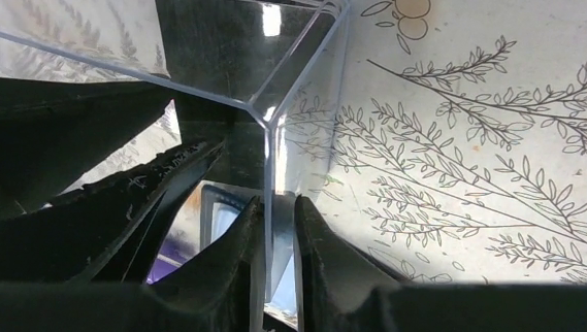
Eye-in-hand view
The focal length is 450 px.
From the camera, how far is the spot at <182, 243>?
=> 13.3 inches.
which is nearer, the spot at <455, 80> or the spot at <54, 62>
=> The spot at <455, 80>.
Which one is closer to the lens, the spot at <227, 310> or the spot at <351, 230>, in this image?
=> The spot at <227, 310>.
Could you estimate how far the spot at <477, 236> is from the camera?
=> 6.9 inches.
3 inches: is the spot at <22, 134> farther than that from the camera? Reply YES or NO.
=> YES.
